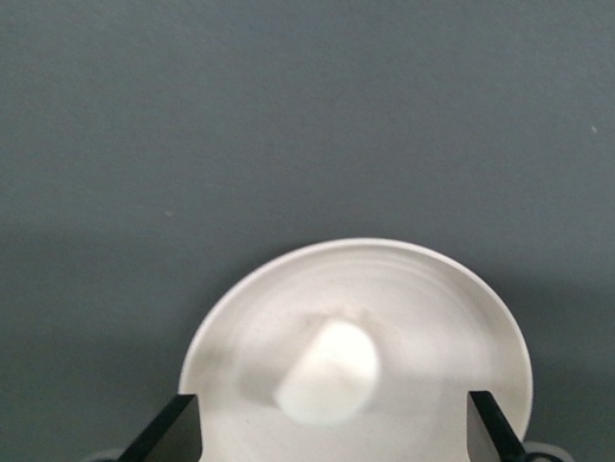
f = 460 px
### What does the bun measure across? Give it in inches.
2.8 inches

